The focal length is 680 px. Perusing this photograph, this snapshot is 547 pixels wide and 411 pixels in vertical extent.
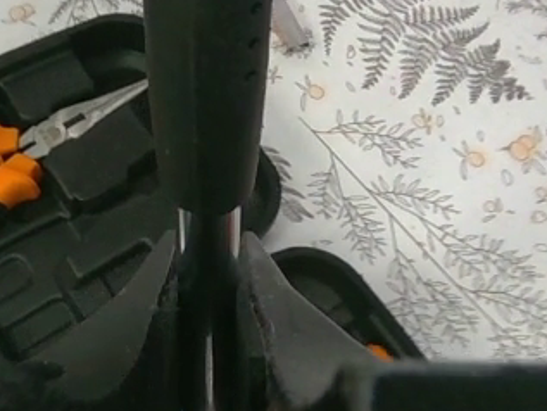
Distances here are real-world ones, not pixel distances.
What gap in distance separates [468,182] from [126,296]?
0.272 m

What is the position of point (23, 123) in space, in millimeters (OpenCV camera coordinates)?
(-119, -39, 309)

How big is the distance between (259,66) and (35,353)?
238 millimetres

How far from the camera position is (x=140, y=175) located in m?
0.313

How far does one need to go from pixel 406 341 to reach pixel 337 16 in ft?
0.633

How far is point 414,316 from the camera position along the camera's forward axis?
0.316 metres

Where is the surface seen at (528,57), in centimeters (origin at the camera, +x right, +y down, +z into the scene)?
(14.1, -8.2, 38.2)

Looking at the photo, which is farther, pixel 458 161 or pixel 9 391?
pixel 458 161

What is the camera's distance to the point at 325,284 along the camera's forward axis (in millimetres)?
301

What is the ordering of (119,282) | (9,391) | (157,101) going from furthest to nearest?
(119,282)
(157,101)
(9,391)

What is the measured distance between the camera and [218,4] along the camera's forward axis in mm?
75

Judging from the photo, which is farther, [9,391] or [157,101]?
[157,101]

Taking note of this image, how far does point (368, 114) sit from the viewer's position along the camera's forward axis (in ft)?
1.174

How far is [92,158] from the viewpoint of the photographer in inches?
11.95

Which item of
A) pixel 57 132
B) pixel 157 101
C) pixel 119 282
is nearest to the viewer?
pixel 157 101

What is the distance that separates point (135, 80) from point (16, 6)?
9.4 centimetres

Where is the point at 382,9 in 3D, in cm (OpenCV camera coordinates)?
(6.2, -11.3, 38.8)

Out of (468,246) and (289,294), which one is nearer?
(289,294)

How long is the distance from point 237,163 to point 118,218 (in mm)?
210

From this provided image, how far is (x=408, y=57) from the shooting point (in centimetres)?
37.5

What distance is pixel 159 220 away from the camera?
293mm

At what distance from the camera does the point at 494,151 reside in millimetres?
356

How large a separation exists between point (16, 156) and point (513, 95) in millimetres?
258
